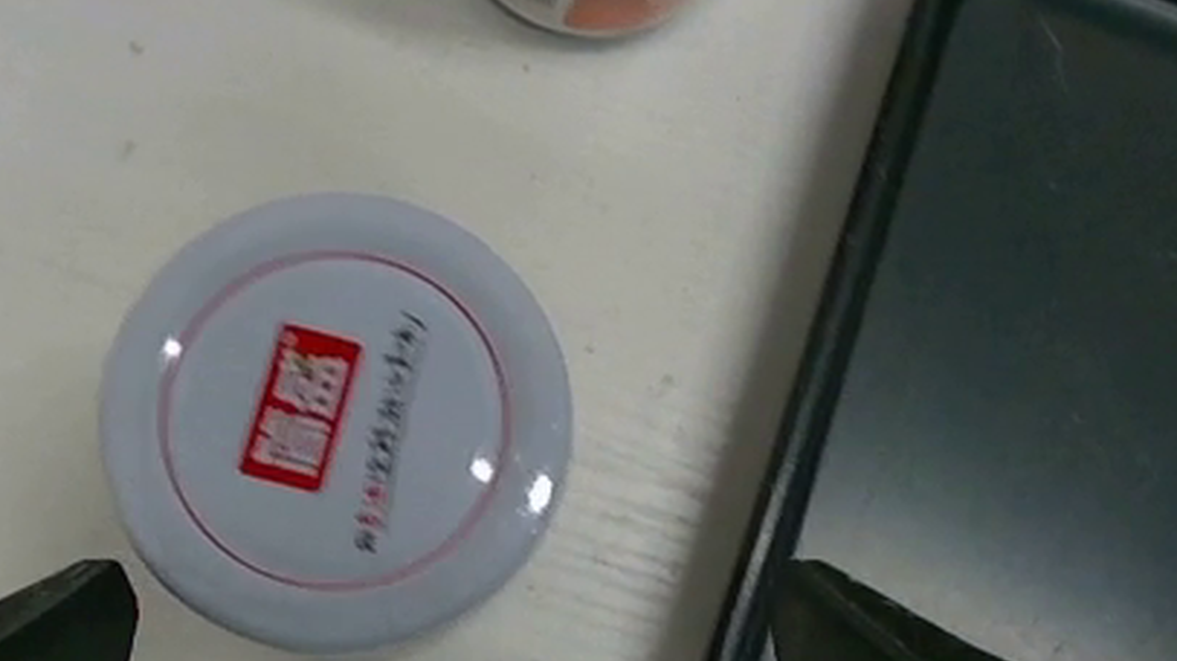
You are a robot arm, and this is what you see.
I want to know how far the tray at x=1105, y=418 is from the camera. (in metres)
0.252 metres
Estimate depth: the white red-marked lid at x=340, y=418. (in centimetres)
14.7 centimetres
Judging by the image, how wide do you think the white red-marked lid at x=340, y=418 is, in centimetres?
6.1 centimetres
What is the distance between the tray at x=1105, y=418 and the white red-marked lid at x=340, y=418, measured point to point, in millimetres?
190 millimetres
